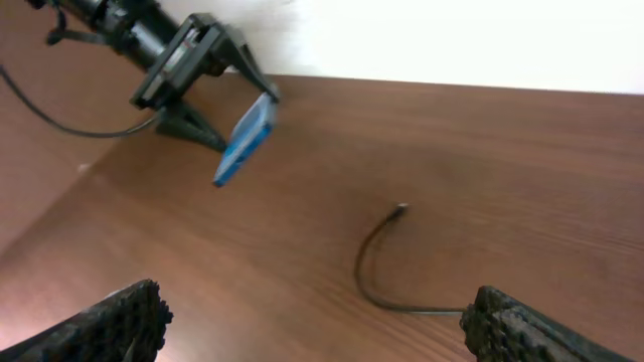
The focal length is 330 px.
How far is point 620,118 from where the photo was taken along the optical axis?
0.421 m

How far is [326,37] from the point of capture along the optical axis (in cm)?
64.6

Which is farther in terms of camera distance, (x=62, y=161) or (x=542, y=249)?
(x=62, y=161)

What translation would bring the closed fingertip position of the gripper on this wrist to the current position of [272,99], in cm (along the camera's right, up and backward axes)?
(-4.8, 11.8, -24.0)

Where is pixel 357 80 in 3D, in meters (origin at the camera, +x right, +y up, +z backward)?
(0.080, 0.205, -0.677)

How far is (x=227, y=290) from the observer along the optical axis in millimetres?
468

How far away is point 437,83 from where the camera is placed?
58.7 cm

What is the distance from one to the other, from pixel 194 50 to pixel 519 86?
1.592 feet

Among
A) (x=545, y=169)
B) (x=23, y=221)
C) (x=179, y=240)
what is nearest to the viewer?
(x=545, y=169)

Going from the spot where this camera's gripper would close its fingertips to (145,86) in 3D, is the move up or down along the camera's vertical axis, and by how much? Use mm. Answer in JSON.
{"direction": "up", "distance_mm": 117}

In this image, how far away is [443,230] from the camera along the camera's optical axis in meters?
0.410

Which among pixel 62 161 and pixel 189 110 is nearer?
pixel 189 110

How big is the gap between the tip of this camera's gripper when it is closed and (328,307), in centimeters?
32.8

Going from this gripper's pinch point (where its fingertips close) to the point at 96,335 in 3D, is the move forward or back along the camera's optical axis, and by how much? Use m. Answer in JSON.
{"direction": "back", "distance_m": 0.027}

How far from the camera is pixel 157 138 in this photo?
82.8 centimetres

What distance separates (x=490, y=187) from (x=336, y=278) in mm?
232

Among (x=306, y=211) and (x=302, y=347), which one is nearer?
(x=302, y=347)

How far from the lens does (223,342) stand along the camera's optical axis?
1.376 ft

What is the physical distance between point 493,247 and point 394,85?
36.4cm

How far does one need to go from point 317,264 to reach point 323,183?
0.141 metres

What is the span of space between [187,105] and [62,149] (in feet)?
2.171

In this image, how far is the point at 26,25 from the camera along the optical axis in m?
0.692

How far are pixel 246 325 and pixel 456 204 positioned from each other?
0.316m

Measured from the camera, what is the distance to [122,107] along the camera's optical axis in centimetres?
87.7

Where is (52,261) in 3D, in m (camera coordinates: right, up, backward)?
(-0.541, -0.167, -0.657)

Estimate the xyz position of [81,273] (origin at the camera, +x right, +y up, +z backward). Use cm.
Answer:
(-44.6, -17.4, -60.5)

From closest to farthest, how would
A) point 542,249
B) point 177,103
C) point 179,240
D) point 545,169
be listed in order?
point 177,103
point 542,249
point 545,169
point 179,240
